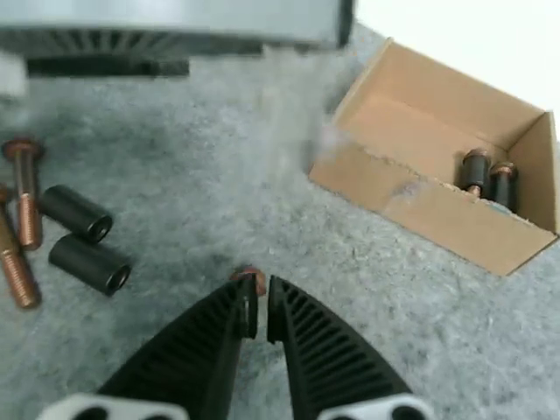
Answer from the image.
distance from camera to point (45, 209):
20 cm
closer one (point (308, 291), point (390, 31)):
point (308, 291)
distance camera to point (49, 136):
24 cm
